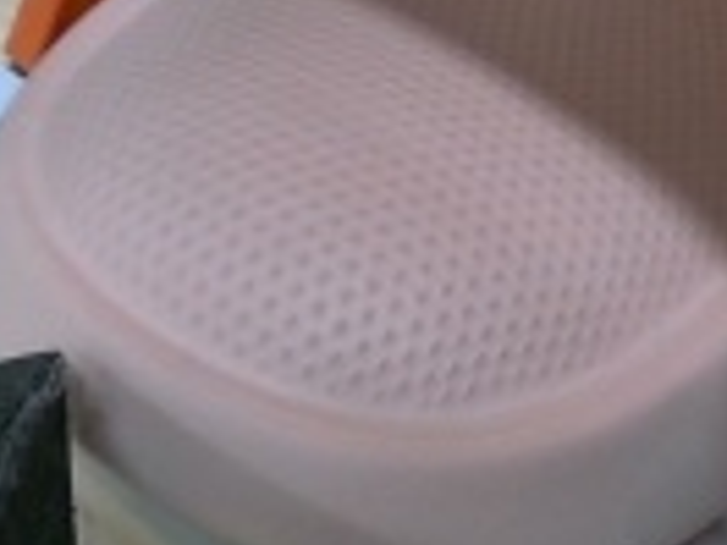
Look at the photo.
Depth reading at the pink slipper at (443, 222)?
0.110 m
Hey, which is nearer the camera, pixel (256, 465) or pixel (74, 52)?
pixel (256, 465)
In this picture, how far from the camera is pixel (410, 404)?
0.100 m
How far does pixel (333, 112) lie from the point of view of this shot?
0.120 m
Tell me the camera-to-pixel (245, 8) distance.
0.132 m
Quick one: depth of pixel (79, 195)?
0.115 m
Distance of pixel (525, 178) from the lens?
0.114 m
